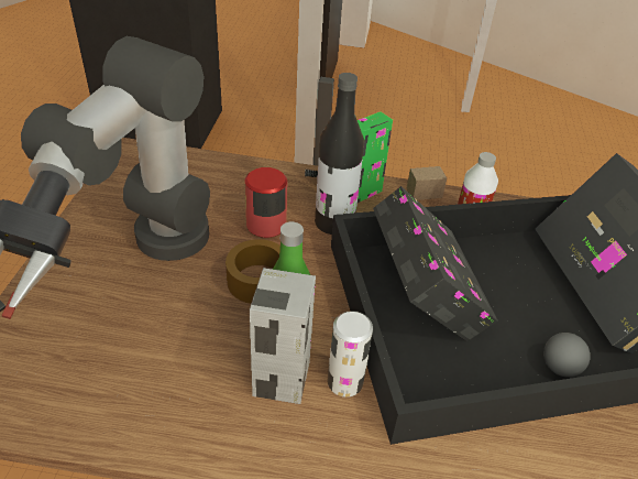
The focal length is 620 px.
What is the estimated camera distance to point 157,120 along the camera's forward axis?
92.2cm

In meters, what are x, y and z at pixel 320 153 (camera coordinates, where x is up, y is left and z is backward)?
(0.146, -0.003, -1.056)

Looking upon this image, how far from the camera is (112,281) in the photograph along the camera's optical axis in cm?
103.5

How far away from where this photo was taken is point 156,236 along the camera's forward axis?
3.509ft

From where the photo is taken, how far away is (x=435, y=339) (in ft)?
3.193

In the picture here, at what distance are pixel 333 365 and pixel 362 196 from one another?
45.3cm

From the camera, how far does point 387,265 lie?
42.95 inches

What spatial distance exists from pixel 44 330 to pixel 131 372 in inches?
6.36

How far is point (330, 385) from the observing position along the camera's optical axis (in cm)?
88.9

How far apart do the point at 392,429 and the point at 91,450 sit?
1.292ft

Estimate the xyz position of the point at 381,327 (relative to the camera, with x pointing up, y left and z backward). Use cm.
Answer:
(-14.1, -10.0, -98.6)

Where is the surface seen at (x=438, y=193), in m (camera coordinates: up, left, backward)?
(0.093, -0.241, -1.237)

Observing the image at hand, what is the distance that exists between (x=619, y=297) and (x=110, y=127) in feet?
2.693

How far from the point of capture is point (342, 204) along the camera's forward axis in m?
1.100

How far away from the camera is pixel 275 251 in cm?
104.2

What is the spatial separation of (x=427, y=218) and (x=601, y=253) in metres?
0.297

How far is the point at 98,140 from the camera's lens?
925 mm
